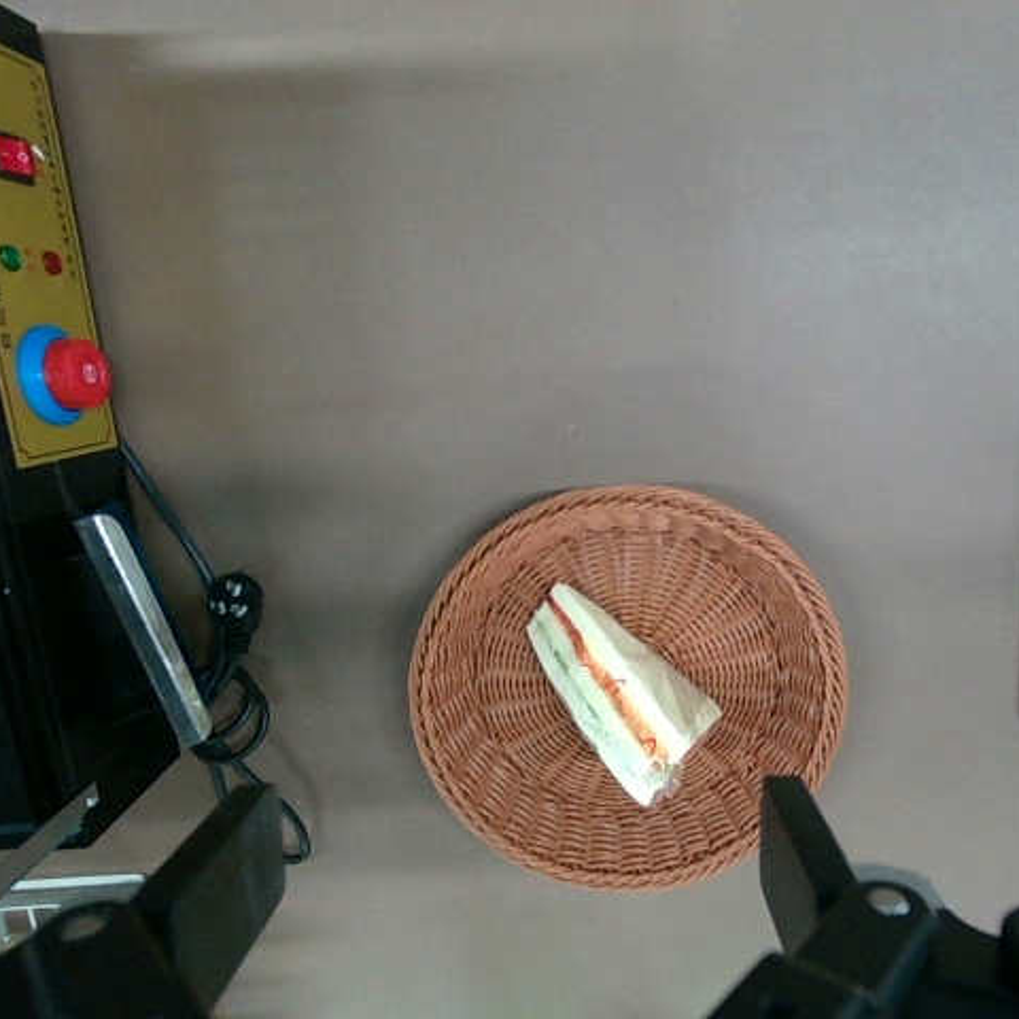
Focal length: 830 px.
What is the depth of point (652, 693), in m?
0.501
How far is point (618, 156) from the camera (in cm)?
52.4
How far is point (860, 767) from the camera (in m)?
0.625
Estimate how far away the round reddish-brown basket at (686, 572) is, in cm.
57.5
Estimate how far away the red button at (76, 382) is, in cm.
48.8
